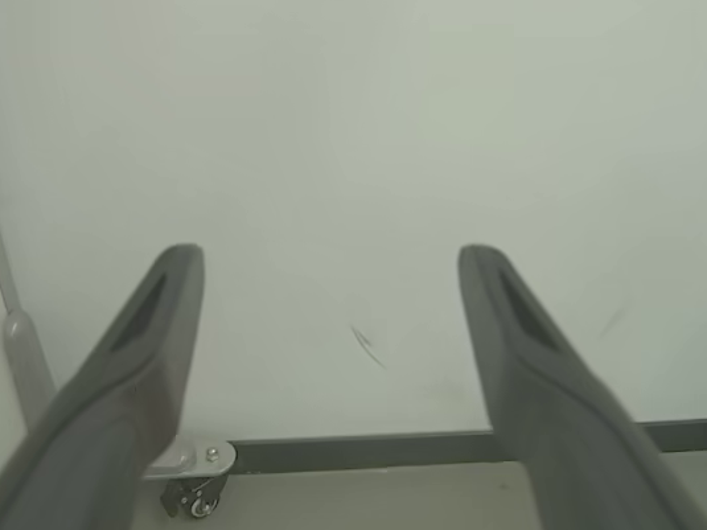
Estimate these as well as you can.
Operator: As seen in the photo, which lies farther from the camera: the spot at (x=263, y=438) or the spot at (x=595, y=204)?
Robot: The spot at (x=263, y=438)
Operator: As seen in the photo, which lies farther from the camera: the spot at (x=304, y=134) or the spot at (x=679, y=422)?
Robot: The spot at (x=679, y=422)
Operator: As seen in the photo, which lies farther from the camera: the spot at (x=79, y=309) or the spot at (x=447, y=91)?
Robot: The spot at (x=79, y=309)
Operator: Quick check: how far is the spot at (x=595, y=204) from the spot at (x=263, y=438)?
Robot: About 432 millimetres
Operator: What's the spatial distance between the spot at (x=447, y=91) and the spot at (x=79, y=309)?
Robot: About 410 millimetres
